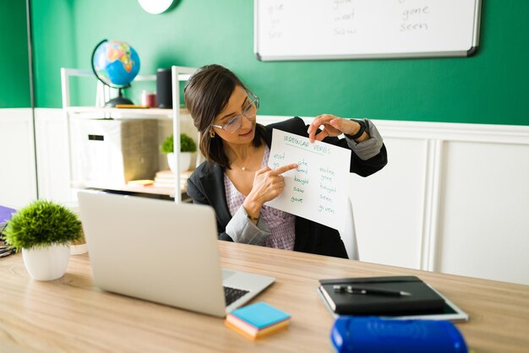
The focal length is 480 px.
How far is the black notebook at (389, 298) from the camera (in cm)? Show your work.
Edge pixels: (326, 301), (441, 296)
Actual size across the line of sight ~ 21.5 cm
Size in pixels = sqrt((441 - 326)**2 + (301 - 296)**2) = 115 px
Distance from the camera = focal length * actual size / size in pixels = 480 * 21.5 / 115 = 89.7 cm
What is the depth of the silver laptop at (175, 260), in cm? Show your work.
Edge pixels: (84, 238), (273, 278)
Actual size across the line of sight ~ 36.4 cm
Size in pixels = sqrt((273 - 84)**2 + (278 - 238)**2) = 193 px
Distance from the camera = focal length * actual size / size in pixels = 480 * 36.4 / 193 = 90.5 cm
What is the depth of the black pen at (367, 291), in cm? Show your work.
Edge pixels: (333, 288), (410, 294)
Actual size across the line of sight ~ 14.7 cm
Size in pixels = sqrt((410 - 333)**2 + (294 - 288)**2) = 77 px
Distance from the camera = focal length * actual size / size in pixels = 480 * 14.7 / 77 = 91.6 cm
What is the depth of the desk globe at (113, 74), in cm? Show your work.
Edge pixels: (115, 40), (115, 107)
Actual size across the line of sight ~ 37.8 cm
Size in pixels = 107 - 40 = 67 px
Distance from the camera = focal length * actual size / size in pixels = 480 * 37.8 / 67 = 270.8 cm
